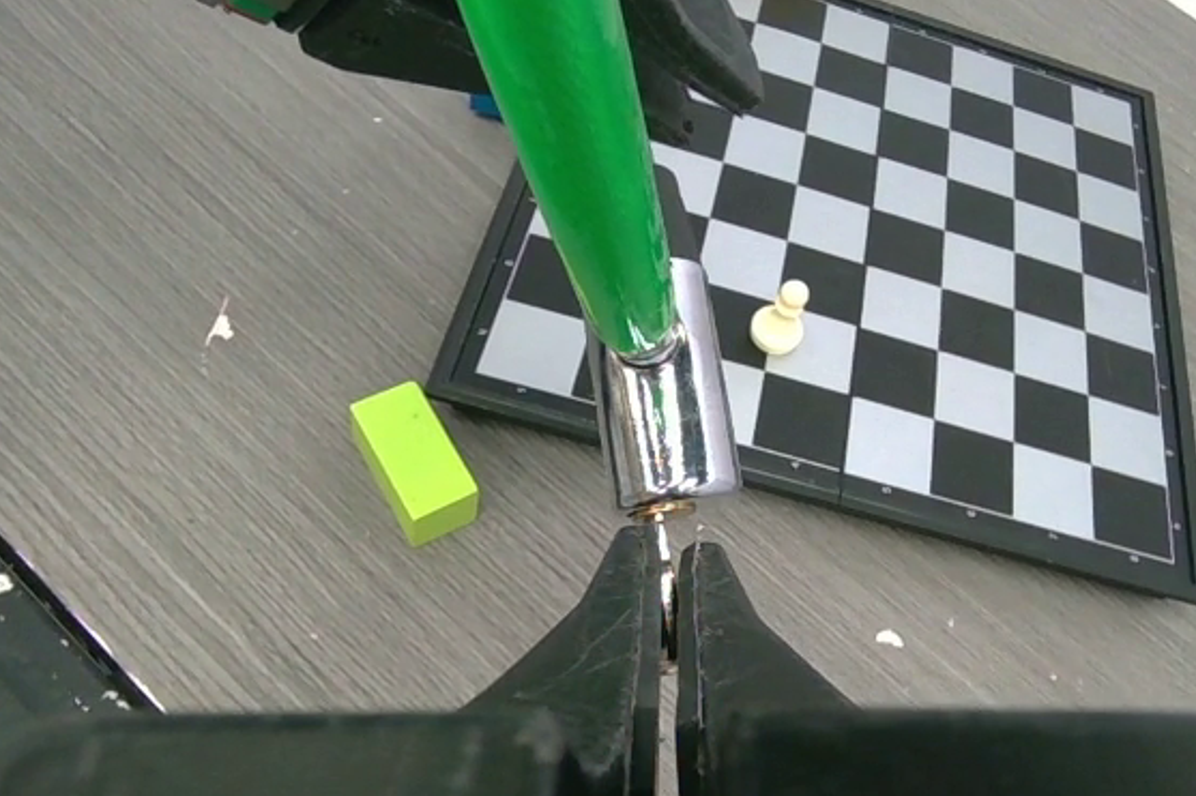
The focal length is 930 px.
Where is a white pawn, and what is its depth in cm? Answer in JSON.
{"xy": [780, 316], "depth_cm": 36.4}
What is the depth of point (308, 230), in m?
0.380
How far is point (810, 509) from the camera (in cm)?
37.0
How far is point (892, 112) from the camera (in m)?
0.465
